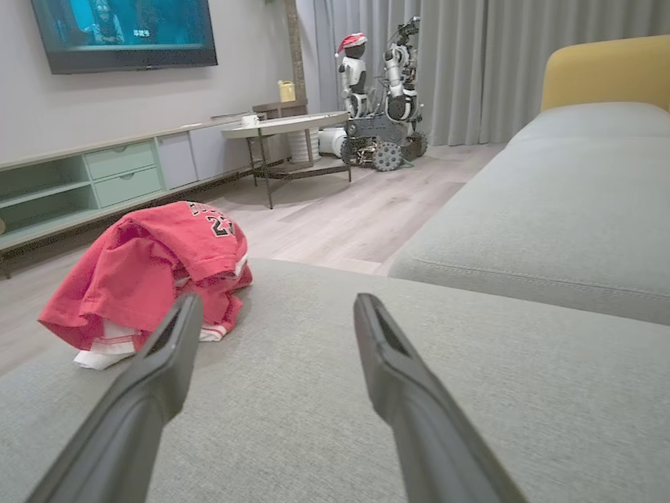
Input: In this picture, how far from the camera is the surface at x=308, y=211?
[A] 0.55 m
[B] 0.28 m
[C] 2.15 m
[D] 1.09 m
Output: [C]
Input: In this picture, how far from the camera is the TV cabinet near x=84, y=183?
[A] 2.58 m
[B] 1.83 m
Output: [B]
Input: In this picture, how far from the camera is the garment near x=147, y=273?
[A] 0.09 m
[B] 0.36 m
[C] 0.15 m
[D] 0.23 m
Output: [B]
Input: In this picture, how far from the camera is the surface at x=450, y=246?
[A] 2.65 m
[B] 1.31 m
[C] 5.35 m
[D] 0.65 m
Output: [D]
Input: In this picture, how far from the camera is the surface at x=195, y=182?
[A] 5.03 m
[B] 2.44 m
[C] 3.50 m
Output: [B]
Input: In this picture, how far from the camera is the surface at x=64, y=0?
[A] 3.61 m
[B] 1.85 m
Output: [B]
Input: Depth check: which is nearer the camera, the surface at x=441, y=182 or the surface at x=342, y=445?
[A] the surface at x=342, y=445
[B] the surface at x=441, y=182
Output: [A]
